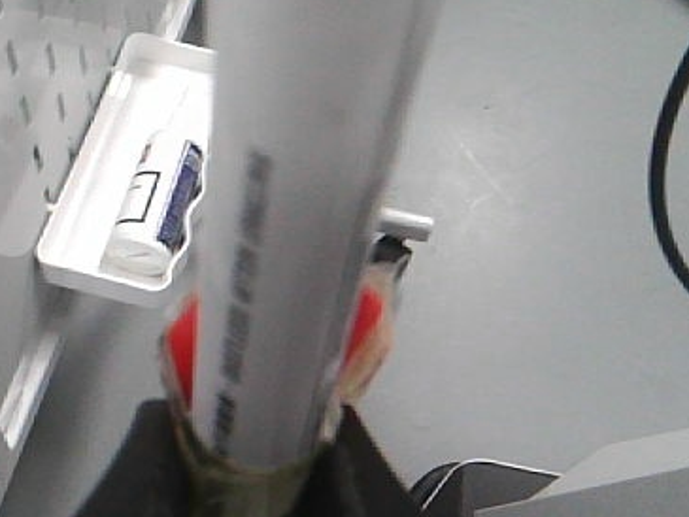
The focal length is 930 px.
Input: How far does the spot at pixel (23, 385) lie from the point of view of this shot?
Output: 592 mm
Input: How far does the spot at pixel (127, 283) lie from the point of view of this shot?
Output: 566 mm
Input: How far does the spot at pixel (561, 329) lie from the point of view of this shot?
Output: 1160 mm
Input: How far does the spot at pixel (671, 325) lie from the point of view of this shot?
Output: 1176 mm
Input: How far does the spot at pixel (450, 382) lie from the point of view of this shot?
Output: 1106 mm
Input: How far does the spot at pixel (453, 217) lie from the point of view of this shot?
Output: 1233 mm
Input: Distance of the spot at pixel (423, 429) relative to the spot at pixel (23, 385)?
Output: 573 mm
